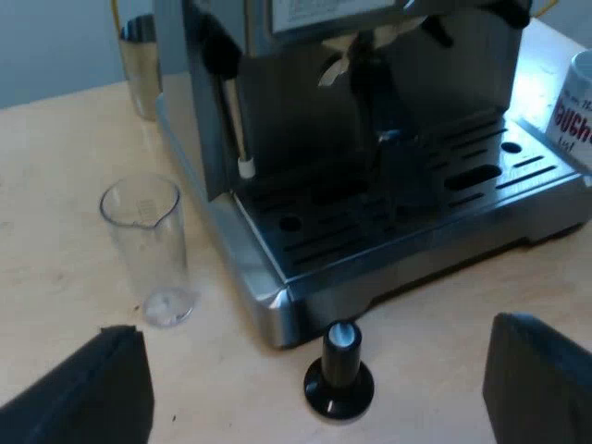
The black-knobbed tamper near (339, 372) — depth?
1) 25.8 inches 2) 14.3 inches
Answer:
2
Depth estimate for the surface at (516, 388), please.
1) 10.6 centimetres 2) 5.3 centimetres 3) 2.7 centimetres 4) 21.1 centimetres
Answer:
1
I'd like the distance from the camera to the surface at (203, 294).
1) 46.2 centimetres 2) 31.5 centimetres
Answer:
1
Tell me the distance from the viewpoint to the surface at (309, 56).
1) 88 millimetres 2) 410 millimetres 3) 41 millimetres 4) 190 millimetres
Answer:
2
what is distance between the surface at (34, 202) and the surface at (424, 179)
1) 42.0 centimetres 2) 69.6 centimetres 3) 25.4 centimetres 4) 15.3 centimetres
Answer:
1
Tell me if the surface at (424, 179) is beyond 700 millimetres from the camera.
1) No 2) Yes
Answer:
1
